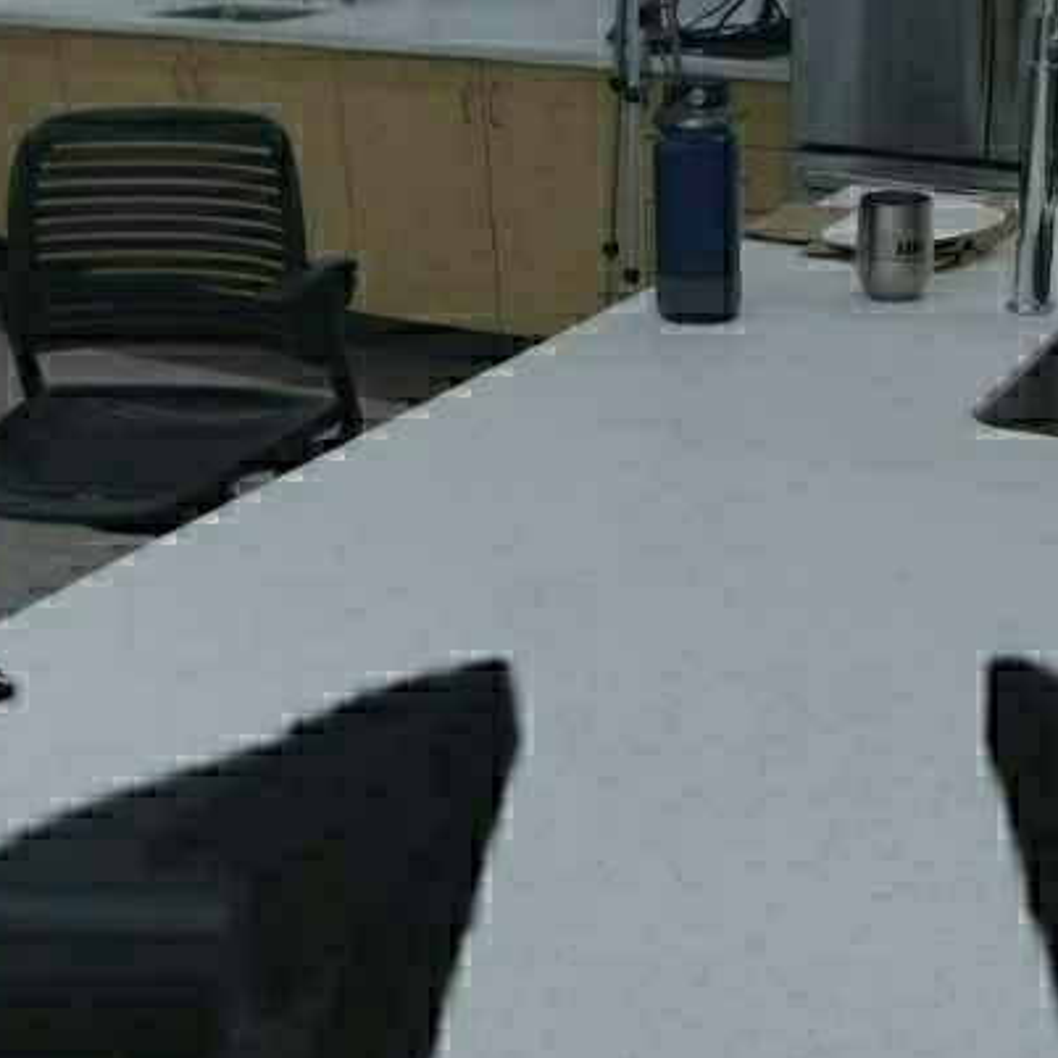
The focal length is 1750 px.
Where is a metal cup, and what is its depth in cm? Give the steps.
Location: (893, 238)
Edge pixels: (894, 190), (894, 301)
Size in the image = 301 - 190 = 111 px
True size ≈ 11.0 cm
Depth = focal length · true size / size in the image = 1750 · 11.0 / 111 = 173.4 cm
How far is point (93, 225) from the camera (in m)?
2.26
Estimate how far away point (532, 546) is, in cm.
123.3
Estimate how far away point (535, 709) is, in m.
1.02
